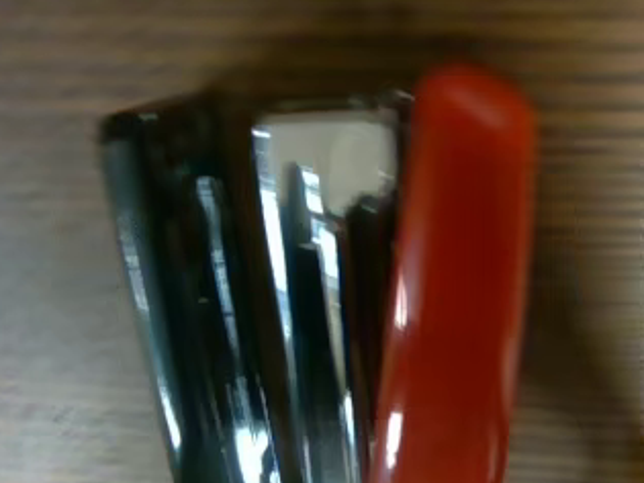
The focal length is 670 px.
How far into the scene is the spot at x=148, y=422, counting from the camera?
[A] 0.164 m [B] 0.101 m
B
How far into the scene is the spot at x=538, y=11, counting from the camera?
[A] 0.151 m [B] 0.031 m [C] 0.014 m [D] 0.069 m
D
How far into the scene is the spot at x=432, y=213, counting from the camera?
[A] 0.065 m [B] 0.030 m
A
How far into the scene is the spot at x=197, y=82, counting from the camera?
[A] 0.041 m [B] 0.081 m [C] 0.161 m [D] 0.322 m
B
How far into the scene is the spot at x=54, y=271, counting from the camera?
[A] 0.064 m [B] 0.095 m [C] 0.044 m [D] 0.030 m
B
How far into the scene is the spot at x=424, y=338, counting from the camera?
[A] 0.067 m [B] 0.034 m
A
